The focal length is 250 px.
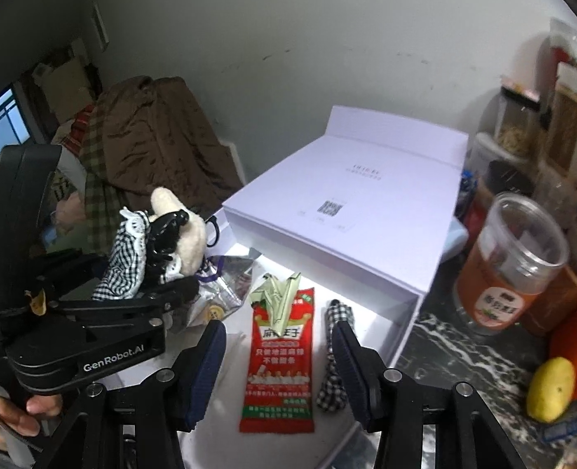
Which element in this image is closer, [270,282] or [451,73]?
[270,282]

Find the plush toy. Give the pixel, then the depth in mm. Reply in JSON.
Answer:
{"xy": [193, 246], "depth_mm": 167}

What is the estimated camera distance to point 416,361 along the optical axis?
181mm

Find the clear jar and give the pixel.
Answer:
(510,265)

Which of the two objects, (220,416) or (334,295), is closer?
(220,416)

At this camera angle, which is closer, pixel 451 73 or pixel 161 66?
pixel 451 73

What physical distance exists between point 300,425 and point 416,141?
1.206 ft

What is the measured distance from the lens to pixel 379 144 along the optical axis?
0.345 metres

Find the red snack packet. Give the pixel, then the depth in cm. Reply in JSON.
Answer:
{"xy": [280, 360], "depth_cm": 19.0}

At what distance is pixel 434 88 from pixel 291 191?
0.276 m

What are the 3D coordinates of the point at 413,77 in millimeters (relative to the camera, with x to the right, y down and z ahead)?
(190, -244, 299)

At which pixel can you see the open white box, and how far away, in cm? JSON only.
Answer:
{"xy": [403, 306], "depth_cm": 18.6}

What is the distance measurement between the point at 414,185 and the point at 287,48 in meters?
0.386

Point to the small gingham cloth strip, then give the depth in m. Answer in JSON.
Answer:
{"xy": [332, 390], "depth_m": 0.151}

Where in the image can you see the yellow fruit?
(550, 389)

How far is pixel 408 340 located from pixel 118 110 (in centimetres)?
78.5

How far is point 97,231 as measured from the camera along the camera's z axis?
0.546m

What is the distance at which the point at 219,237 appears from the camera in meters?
0.286

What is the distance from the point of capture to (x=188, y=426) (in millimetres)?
55

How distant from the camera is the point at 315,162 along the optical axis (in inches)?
12.66

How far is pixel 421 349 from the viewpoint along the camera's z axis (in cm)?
18.8

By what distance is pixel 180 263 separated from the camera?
16.0 centimetres

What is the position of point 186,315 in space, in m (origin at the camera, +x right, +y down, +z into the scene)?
(-0.088, 0.068, 0.198)
